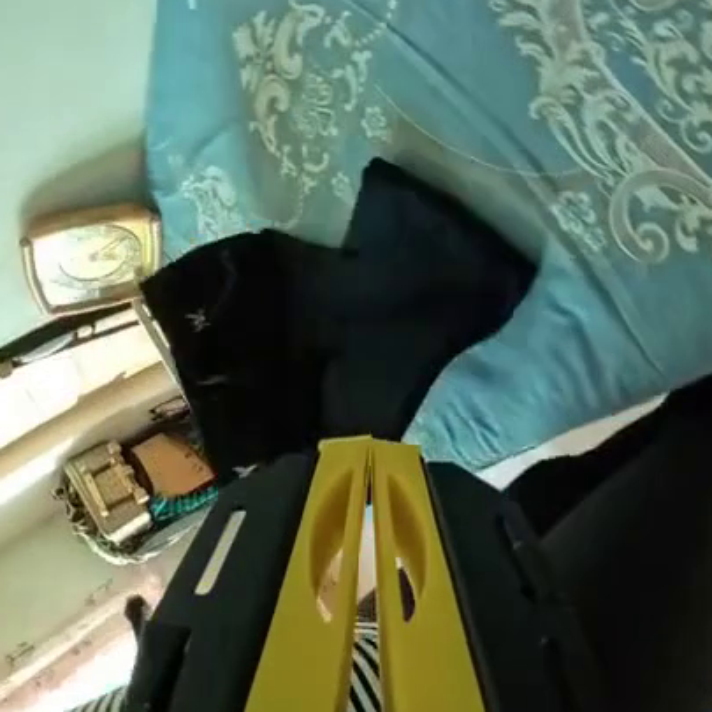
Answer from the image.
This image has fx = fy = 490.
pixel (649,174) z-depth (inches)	16.8
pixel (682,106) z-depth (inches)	14.6
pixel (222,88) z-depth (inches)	37.2
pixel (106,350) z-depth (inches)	97.9
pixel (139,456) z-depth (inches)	130.4
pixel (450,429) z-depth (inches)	32.1
